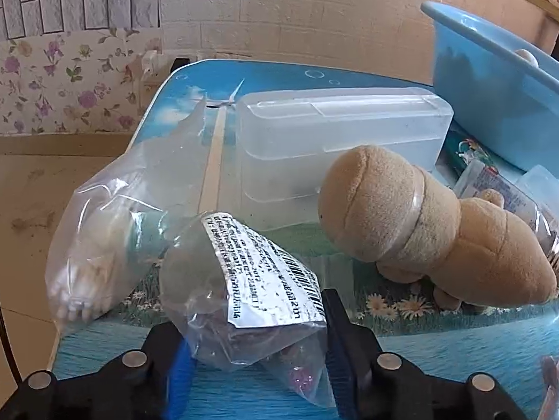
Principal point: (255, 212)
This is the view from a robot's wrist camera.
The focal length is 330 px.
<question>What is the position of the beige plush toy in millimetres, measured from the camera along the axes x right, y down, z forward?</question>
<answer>(43, 0, 107)</answer>
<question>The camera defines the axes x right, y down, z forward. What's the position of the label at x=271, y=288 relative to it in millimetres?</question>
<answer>(3, 21, 88)</answer>
